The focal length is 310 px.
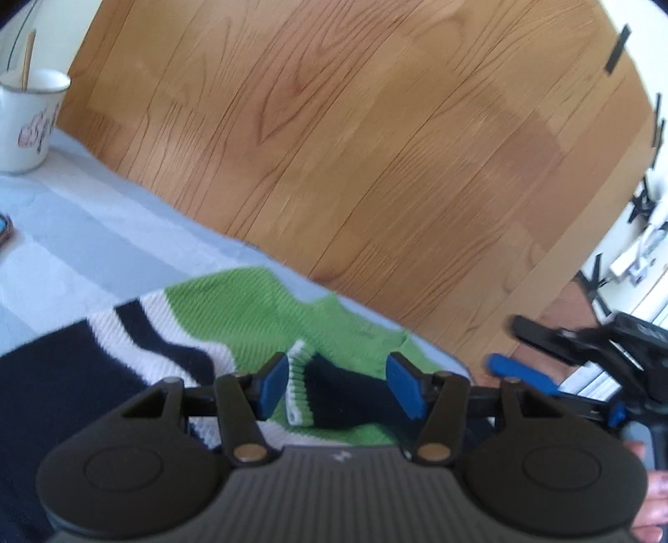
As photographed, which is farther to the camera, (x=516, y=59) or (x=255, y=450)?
(x=516, y=59)

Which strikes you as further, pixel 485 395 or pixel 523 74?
pixel 523 74

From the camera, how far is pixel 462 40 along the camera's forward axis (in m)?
0.238

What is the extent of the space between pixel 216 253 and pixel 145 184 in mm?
127

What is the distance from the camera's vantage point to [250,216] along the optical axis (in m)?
0.333

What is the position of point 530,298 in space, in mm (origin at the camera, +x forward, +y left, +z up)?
(457, -318, -21)

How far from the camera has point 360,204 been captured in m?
0.349

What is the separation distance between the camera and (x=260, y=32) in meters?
0.225

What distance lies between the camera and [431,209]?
14.24 inches

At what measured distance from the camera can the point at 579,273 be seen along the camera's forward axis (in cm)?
44.8

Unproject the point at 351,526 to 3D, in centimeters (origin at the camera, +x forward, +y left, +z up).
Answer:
(4.0, -0.2, -3.9)

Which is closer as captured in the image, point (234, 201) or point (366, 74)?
point (366, 74)

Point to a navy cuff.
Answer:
[350, 401]

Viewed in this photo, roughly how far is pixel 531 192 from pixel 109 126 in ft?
1.774

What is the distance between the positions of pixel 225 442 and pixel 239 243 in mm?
302

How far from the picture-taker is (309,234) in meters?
0.357

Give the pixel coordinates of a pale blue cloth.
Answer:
(96,233)

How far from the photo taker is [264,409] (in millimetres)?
95

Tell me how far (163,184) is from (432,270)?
353mm
